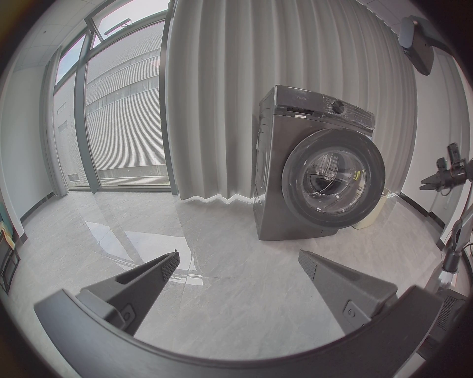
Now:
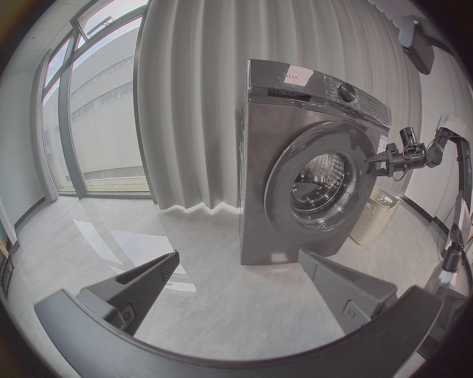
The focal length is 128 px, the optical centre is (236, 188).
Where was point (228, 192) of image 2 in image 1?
[242, 185]
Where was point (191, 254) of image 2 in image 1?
[215, 234]
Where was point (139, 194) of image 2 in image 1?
[158, 187]
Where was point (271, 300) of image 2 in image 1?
[286, 267]
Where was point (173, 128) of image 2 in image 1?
[199, 127]
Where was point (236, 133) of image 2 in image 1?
[252, 134]
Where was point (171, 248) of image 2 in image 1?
[196, 230]
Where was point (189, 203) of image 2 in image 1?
[208, 194]
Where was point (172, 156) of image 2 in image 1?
[196, 152]
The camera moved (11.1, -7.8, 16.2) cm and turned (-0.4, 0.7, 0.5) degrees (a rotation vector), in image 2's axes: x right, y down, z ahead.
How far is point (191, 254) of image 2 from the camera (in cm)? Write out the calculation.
Match in image 1: (215, 234)
Lens distortion: too large to triangulate
Depth by eye ≈ 65.8 cm
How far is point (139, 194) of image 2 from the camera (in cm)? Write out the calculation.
Match in image 1: (158, 187)
Lens distortion: too large to triangulate
Depth by eye ≈ 118.2 cm
